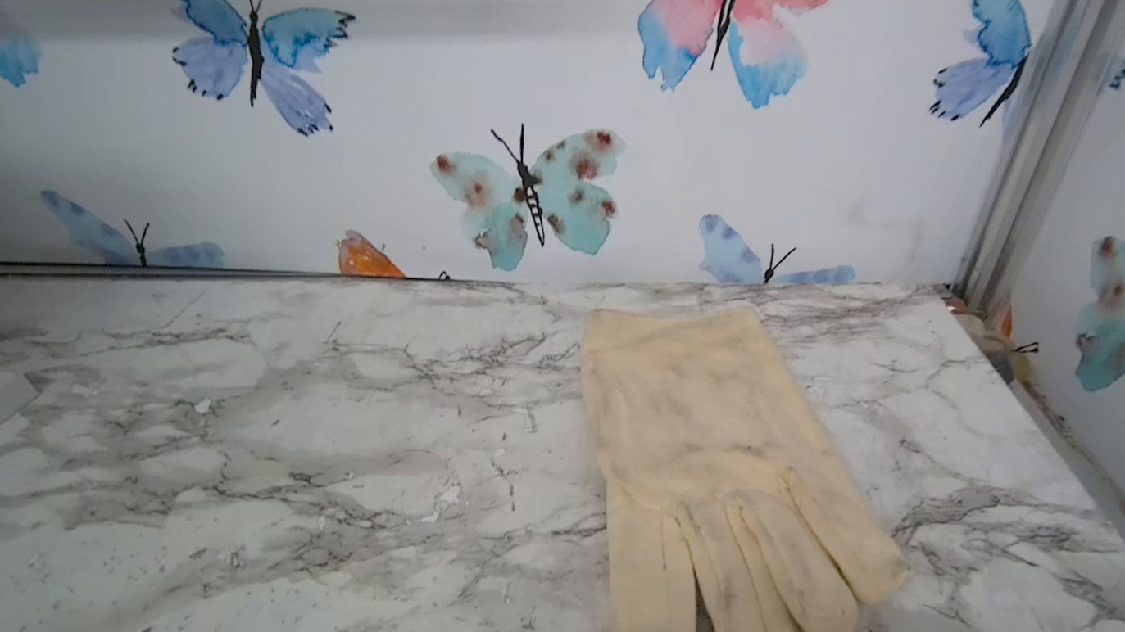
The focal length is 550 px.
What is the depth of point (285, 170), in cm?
44.1
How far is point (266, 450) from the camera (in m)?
0.310
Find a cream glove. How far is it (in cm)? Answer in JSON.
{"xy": [705, 452], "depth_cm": 29.6}
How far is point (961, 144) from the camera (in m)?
0.414
